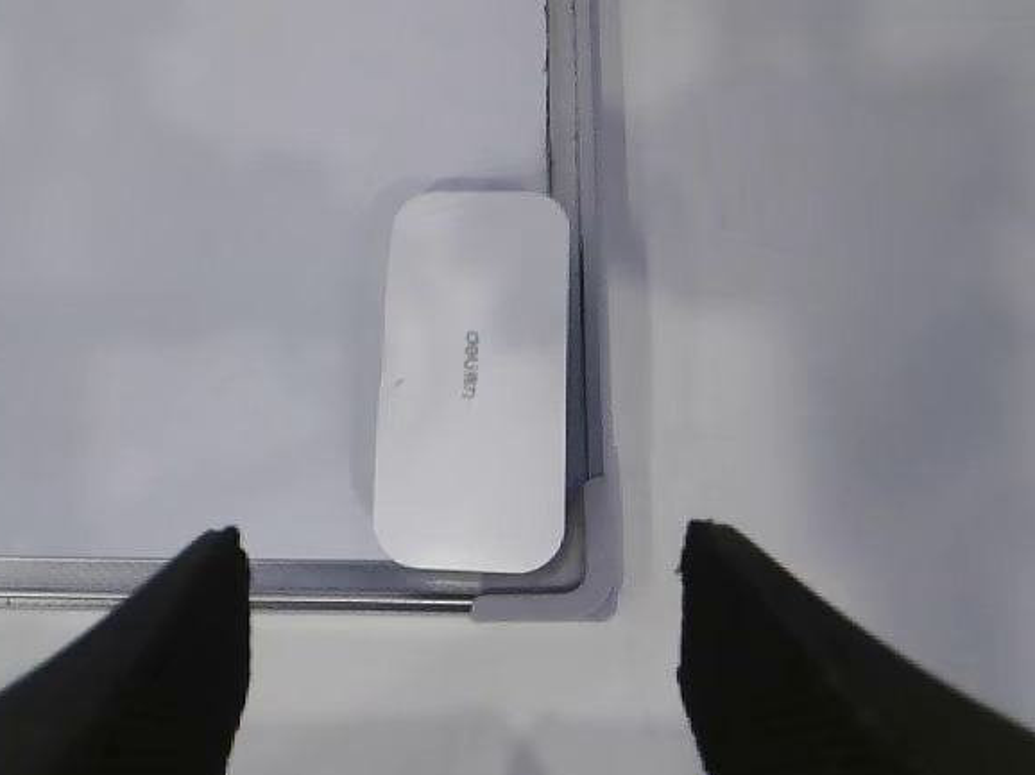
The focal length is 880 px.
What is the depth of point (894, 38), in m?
0.346
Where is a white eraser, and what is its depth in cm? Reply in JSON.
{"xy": [473, 376], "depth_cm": 29.0}
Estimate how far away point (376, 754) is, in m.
0.296
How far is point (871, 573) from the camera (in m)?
0.296
